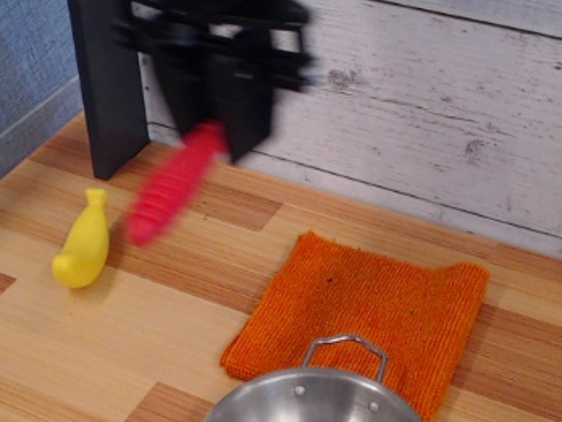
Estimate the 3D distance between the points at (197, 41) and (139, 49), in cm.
3.4
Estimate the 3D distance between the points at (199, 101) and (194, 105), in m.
0.003
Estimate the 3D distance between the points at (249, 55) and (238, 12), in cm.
1.8
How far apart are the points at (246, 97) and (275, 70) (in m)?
0.02
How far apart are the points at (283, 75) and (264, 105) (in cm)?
3.9
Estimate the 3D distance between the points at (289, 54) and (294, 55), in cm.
0.2
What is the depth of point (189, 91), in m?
0.41
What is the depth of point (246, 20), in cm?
36.3
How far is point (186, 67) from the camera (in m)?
0.41
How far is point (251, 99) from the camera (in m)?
0.40
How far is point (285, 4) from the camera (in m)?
0.37
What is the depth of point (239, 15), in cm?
36.5
